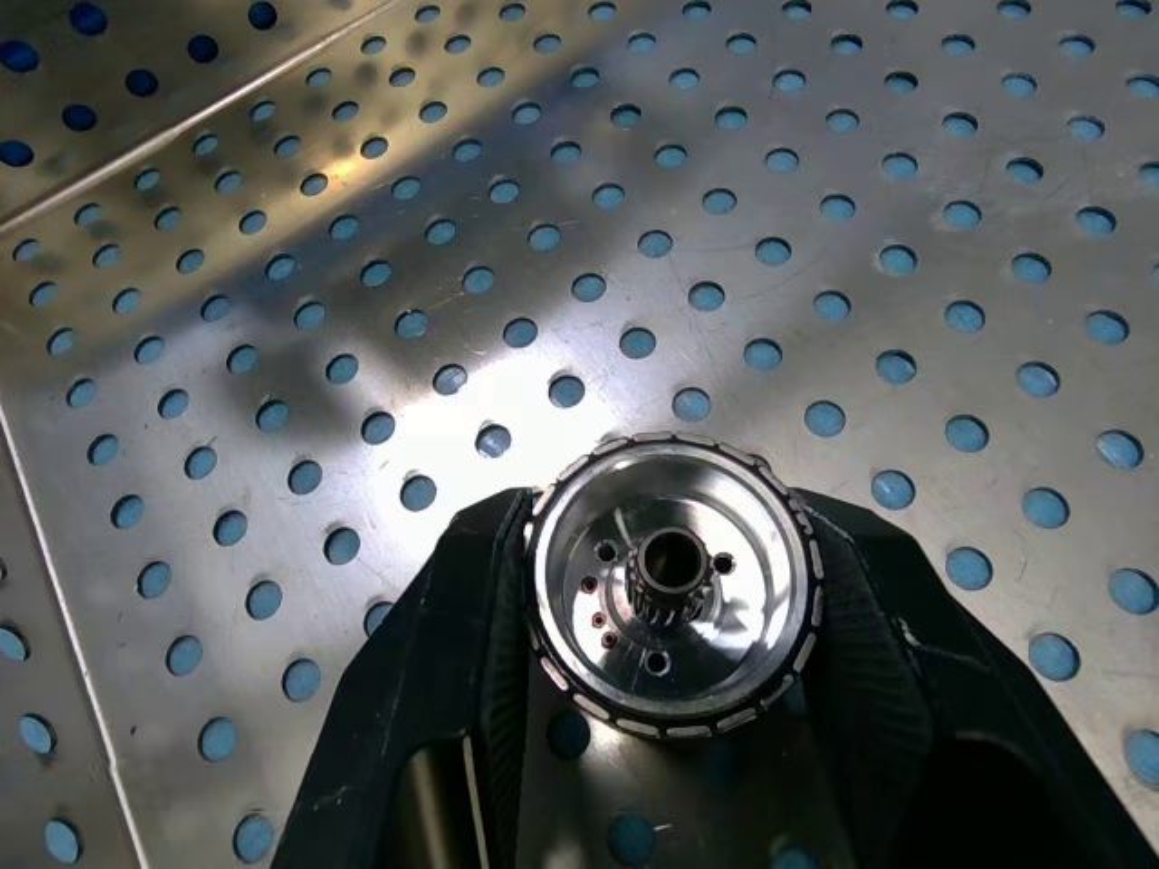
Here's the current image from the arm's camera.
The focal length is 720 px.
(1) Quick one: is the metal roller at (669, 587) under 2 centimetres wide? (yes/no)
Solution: no
